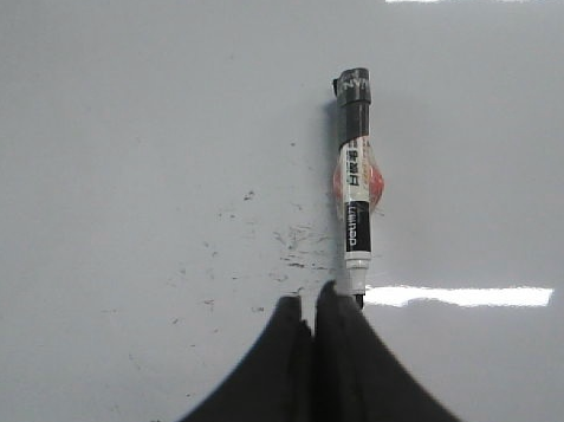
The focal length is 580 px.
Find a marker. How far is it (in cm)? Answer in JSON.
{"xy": [358, 181], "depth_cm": 32.3}
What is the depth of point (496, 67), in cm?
36.4
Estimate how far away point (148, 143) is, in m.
0.354
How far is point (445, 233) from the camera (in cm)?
34.3
